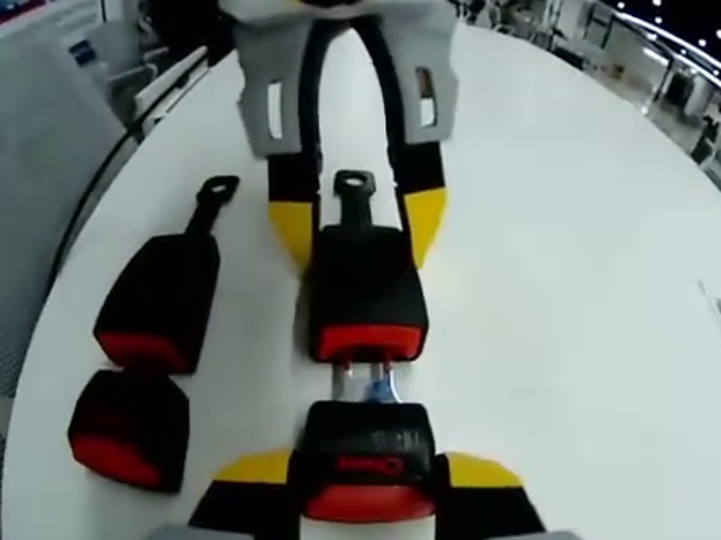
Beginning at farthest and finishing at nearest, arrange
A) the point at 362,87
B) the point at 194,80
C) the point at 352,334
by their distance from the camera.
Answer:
the point at 194,80
the point at 362,87
the point at 352,334

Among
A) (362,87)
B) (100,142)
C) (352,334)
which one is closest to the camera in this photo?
(352,334)

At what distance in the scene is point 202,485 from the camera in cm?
11.1

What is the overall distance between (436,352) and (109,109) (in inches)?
14.52

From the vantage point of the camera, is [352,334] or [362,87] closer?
[352,334]

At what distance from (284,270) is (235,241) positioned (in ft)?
0.134

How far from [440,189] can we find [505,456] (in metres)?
0.125

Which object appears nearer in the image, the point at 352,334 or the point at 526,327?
the point at 352,334

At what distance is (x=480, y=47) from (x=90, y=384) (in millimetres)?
1038

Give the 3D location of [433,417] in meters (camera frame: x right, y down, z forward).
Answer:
(0.033, 0.065, 0.141)

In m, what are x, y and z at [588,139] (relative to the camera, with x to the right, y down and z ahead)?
(0.339, -0.206, 0.409)

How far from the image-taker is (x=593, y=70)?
3.476 metres

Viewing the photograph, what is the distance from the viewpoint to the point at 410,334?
0.141 metres

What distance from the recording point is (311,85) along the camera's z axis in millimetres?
133

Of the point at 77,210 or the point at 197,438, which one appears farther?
the point at 77,210

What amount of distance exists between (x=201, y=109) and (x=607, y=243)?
43.9cm

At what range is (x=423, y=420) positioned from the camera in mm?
117

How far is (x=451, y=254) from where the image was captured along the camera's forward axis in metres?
0.209

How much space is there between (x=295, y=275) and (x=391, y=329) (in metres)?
0.071

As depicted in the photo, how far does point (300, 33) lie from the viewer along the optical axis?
4.36 inches

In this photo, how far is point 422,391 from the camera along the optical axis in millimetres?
149

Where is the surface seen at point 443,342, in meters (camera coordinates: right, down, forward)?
(0.042, 0.036, 0.167)

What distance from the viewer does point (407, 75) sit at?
12.6 cm
